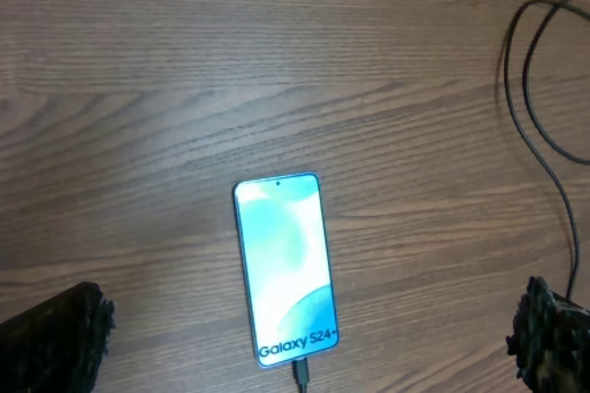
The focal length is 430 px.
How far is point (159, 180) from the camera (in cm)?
34.3
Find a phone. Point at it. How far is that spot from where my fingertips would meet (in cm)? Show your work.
Where the fingertips would meet: at (315, 307), depth ≈ 9.5 cm
Phone: at (279, 201), depth ≈ 36.9 cm
Forward = object depth - fingertip depth = 36.9 - 9.5 = 27.4 cm
Right of the fingertips ≈ -3.4 cm
Down from the fingertips ≈ 0.6 cm
Total distance = sqrt(forward^2 + right^2 + down^2) = sqrt(27.4^2 + (-3.4)^2 + 0.6^2) = 27.6 cm
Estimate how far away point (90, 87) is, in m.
0.328
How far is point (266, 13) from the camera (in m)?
0.380
